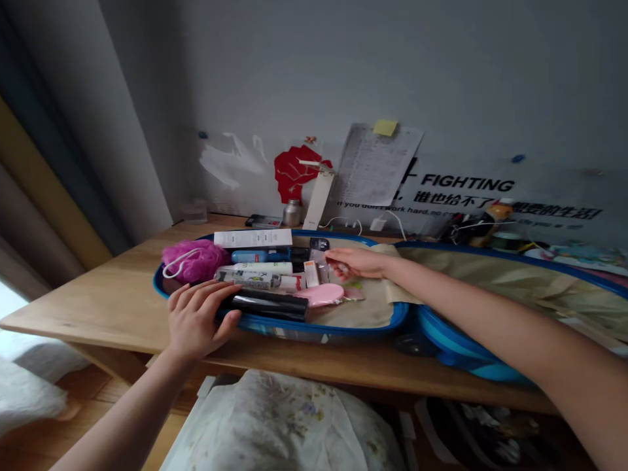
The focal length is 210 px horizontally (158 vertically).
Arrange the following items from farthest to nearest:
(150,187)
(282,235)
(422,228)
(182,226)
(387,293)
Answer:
(422,228)
(182,226)
(150,187)
(282,235)
(387,293)

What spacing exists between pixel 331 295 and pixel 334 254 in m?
0.10

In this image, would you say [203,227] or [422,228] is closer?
[203,227]

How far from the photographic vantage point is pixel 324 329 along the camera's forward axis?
267 millimetres

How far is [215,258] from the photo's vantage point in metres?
0.37

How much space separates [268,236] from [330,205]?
1.227ft

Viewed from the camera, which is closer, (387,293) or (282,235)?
(387,293)

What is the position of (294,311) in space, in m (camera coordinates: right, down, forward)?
(-0.026, 0.131, 0.261)

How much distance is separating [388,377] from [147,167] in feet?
2.62

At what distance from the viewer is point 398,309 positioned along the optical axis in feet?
0.99

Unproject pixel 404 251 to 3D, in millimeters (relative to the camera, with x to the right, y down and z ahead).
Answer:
(213, 51, 510)

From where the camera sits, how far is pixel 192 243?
1.246 ft

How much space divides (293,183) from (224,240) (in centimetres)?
41.1

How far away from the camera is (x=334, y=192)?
2.421ft

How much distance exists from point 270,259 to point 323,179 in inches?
16.67

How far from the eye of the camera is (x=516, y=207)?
0.77m

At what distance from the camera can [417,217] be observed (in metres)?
0.81

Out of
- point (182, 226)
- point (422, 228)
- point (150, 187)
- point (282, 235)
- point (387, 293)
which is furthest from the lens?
point (422, 228)

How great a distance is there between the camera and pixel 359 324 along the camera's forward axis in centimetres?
27.9

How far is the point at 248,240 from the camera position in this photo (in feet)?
1.43

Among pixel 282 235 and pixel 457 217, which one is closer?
pixel 282 235

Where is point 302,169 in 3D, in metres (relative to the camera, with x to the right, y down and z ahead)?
(-0.042, -0.292, 0.695)

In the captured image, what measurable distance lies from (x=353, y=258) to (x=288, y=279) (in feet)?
0.41
